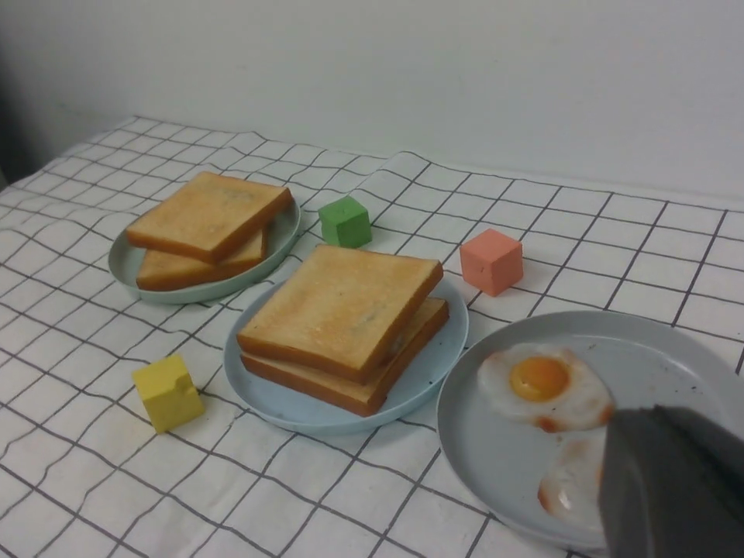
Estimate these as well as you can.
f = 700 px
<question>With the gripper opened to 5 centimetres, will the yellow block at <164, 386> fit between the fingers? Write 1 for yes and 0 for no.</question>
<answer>1</answer>
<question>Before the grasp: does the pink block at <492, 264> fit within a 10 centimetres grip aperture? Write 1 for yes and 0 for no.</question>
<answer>1</answer>
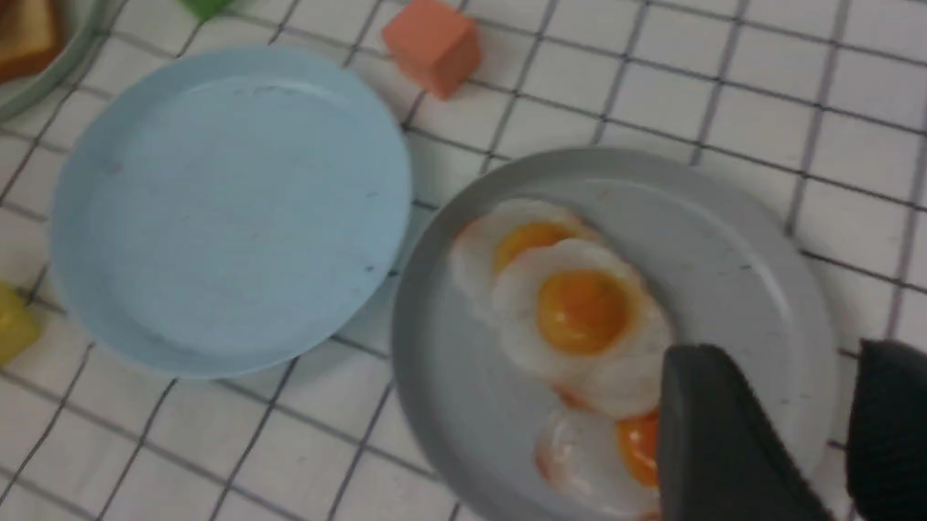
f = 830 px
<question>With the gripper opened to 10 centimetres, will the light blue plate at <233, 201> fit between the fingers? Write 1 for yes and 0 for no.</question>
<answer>0</answer>
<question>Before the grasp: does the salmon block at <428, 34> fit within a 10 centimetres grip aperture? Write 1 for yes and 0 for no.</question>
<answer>1</answer>
